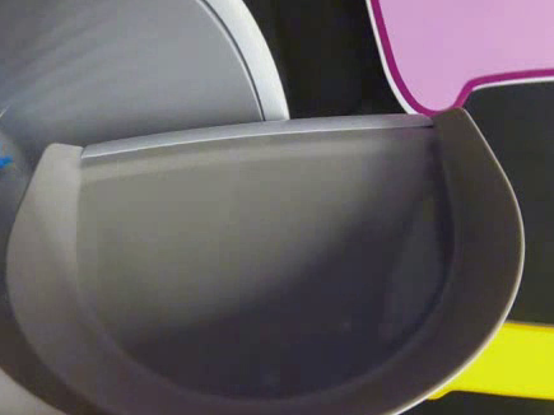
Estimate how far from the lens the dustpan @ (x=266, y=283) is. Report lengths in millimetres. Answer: 160 mm
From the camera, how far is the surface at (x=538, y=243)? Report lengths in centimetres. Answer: 30.5 cm
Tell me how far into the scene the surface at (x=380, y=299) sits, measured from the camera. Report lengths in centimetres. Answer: 15.3 cm
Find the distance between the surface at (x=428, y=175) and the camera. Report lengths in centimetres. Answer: 17.3 cm
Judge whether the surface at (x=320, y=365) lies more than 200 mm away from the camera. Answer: No
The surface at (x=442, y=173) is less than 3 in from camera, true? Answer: No
